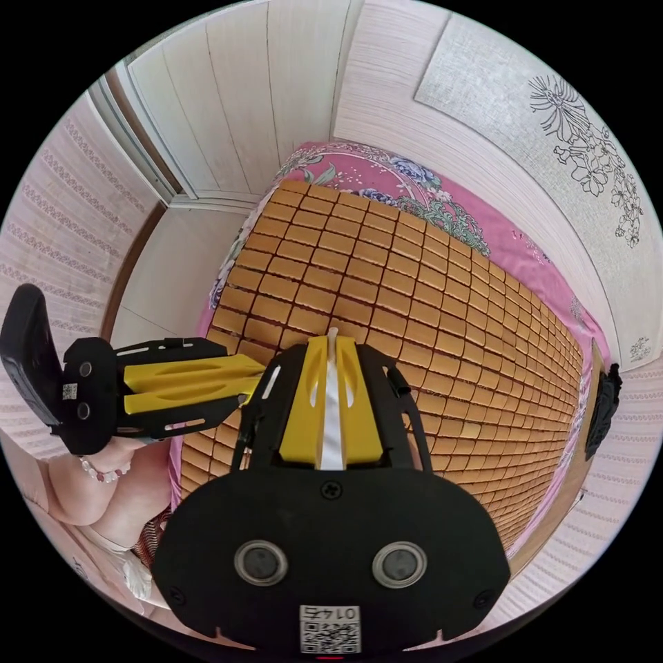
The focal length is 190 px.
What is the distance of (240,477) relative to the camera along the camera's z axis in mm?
45

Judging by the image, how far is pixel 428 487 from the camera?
0.042m

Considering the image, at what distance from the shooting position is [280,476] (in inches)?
1.83

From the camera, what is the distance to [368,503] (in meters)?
0.040

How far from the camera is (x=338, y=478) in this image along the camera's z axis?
4.6cm
